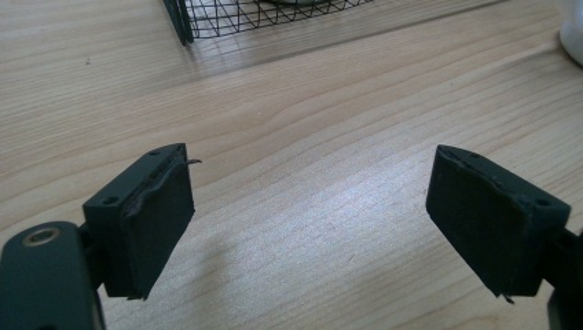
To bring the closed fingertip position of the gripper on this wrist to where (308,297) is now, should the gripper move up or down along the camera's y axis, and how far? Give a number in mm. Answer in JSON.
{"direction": "down", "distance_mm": 49}

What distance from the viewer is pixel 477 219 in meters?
0.077

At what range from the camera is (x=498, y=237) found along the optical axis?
0.071m

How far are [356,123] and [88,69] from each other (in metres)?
0.161

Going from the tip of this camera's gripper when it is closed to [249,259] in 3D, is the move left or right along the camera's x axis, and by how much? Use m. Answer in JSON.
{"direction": "left", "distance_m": 0.027}

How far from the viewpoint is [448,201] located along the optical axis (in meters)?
0.088

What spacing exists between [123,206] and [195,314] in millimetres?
64

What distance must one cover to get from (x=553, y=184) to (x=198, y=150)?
17.9 cm

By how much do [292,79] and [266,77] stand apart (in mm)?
16

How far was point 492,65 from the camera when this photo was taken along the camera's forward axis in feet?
0.649

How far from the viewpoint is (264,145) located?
0.504 ft

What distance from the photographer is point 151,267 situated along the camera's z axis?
0.243ft

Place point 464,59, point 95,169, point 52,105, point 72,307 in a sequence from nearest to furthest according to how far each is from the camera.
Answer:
point 72,307 < point 95,169 < point 52,105 < point 464,59

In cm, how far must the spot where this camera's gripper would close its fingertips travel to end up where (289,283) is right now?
4.7

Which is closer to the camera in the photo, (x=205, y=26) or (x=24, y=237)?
(x=24, y=237)

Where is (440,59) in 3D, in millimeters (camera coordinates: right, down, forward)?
(100, -70, 198)

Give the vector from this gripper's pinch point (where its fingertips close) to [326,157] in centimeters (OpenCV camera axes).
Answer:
(0.8, -0.6, 4.0)

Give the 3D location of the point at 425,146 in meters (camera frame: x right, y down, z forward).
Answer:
(0.071, -0.010, 0.158)

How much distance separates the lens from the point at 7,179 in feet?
0.446

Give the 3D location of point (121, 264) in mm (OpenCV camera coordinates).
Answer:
(-38, 22, 67)

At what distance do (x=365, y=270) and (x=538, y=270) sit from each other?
6.4 centimetres

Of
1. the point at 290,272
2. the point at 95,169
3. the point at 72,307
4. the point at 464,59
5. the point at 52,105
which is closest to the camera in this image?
the point at 72,307

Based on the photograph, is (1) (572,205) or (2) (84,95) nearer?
(1) (572,205)

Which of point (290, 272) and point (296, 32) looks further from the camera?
point (296, 32)

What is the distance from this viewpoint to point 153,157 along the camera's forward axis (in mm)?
86

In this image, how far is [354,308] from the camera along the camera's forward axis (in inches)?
4.48

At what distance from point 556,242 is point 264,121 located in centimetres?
12.8
